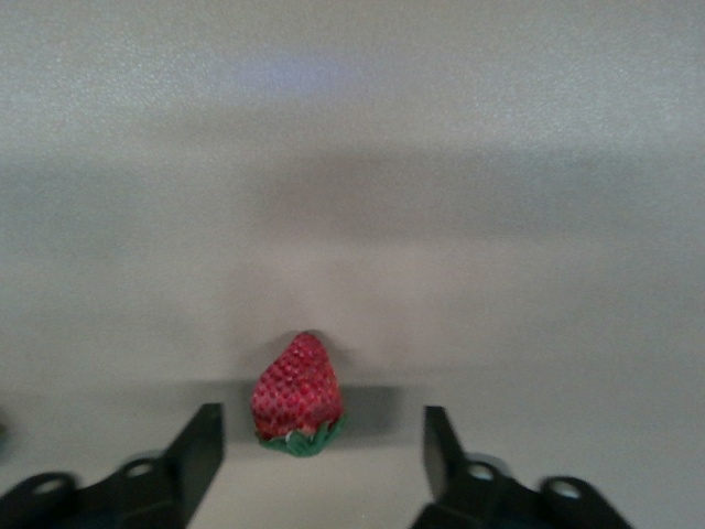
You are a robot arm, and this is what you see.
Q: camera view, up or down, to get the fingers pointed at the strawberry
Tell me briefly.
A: Shift up, then it points at the strawberry.
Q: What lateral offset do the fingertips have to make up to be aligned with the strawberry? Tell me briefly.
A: It comes to 0.008 metres to the left.
